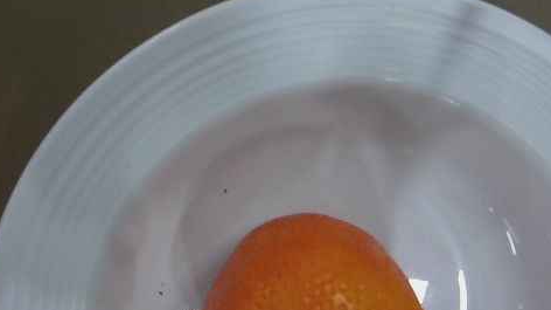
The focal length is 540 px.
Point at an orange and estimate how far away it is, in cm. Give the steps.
Pixel: (309, 291)
Edges: (210, 289), (411, 289)
Apparent span = 411 - 210 = 201 px
True span ~ 5.8 cm
Depth = focal length * true span / apparent span = 540 * 5.8 / 201 = 15.6 cm
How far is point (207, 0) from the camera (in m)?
0.188
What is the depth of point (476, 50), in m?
0.160
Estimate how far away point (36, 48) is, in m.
0.186
